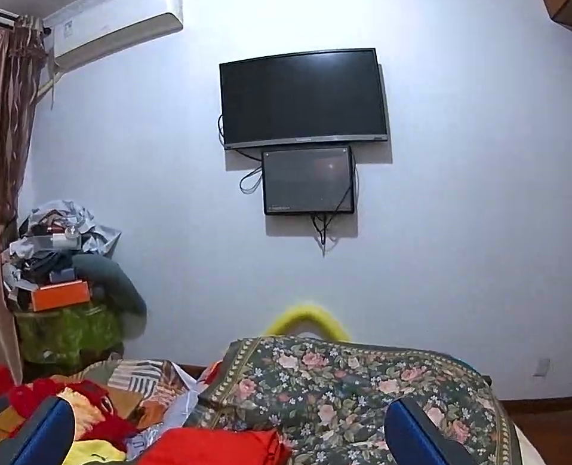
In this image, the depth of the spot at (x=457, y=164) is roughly one hundred fifty-three centimetres.
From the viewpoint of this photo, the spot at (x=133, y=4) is one hundred sixty-one centimetres away.
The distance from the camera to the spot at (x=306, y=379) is eighty-two centimetres.
